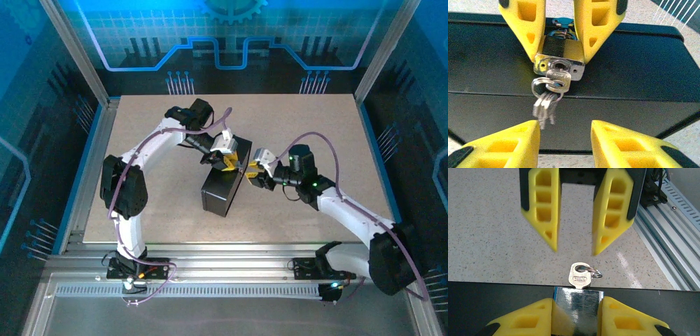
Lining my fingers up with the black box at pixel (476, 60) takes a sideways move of 66 mm left.
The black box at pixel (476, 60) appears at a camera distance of 126 mm.
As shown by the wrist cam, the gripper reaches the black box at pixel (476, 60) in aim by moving up.
